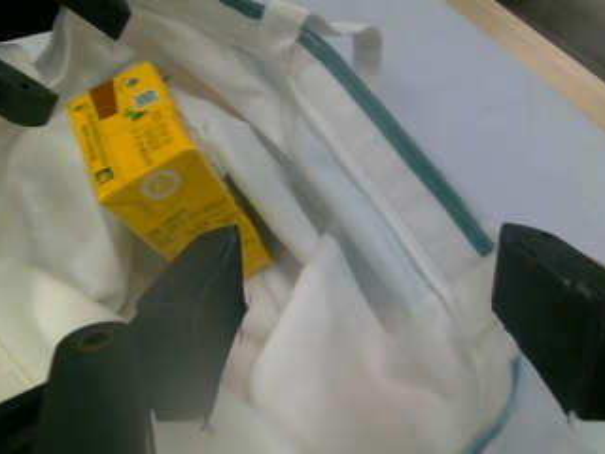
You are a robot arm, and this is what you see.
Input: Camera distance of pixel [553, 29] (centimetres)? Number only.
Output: 147.6
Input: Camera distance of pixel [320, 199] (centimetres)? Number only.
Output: 22.9
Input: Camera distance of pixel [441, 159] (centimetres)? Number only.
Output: 29.4
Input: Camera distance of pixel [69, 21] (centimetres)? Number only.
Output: 24.5
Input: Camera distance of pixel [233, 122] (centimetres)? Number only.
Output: 25.7
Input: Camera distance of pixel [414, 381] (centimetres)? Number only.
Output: 17.3
